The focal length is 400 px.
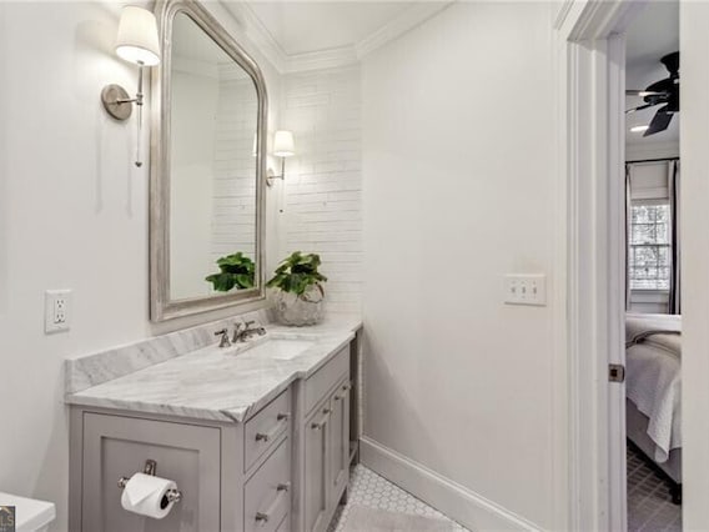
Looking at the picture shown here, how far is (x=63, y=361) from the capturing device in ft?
3.58

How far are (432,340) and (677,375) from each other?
4.39ft

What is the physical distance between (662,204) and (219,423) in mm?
5791

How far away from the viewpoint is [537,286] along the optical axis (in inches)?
64.1

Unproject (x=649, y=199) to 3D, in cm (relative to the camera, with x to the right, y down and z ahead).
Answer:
(356, -81, 500)

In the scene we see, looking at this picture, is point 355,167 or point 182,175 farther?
point 355,167

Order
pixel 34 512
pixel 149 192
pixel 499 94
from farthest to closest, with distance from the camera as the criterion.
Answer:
pixel 499 94 > pixel 149 192 > pixel 34 512

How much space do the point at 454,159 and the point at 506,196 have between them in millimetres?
347

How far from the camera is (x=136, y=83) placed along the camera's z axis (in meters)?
1.36

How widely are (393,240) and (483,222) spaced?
56 cm

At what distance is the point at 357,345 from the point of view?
2435 millimetres

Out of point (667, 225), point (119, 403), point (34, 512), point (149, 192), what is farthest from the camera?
point (667, 225)

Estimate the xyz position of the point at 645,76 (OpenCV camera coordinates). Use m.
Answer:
(2.23, -1.45, 3.17)

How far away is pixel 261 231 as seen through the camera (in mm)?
2325

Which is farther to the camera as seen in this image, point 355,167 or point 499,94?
point 355,167

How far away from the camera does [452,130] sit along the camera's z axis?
1979 millimetres

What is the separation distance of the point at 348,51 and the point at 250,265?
147 cm

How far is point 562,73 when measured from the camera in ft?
4.79

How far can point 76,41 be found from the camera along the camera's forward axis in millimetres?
1131

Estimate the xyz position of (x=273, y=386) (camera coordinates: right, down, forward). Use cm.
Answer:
(-24, 36, 118)

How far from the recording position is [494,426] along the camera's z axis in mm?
1808

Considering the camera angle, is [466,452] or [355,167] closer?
[466,452]

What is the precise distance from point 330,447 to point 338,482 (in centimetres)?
26
